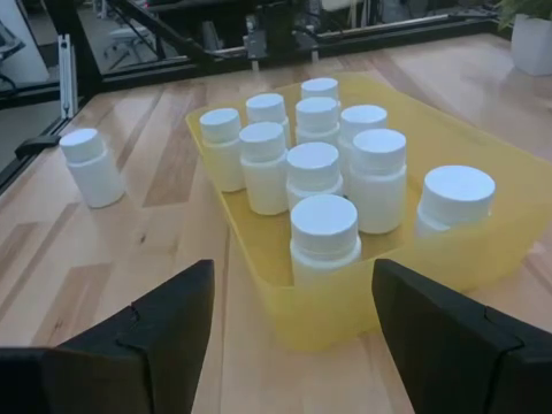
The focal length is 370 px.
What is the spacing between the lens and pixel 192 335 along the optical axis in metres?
0.081

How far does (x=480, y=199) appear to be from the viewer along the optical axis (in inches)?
7.75

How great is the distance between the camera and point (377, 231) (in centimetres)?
28.3

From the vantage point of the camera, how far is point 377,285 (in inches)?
4.08

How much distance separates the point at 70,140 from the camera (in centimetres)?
33.3

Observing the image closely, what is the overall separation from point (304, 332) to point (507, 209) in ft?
0.513

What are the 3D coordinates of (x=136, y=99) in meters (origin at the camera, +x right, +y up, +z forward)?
(-0.243, 0.186, 0.635)

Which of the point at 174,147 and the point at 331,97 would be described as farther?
the point at 174,147

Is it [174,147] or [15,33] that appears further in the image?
[15,33]

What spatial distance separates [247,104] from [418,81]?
314 mm

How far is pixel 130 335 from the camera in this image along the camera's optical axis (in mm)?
61

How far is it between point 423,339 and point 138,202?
335 millimetres

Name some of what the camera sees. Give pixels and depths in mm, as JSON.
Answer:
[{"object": "shallow bright yellow plastic basket", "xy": [512, 173], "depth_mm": 244}, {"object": "small white plastic pill bottles", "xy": [324, 240], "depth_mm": 190}]

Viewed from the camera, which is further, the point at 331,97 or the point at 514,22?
the point at 514,22

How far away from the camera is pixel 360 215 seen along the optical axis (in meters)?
0.280

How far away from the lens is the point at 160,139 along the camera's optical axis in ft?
1.589

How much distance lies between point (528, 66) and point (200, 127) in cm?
44.5

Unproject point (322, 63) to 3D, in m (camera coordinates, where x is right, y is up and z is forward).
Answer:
(0.081, 0.250, 0.655)
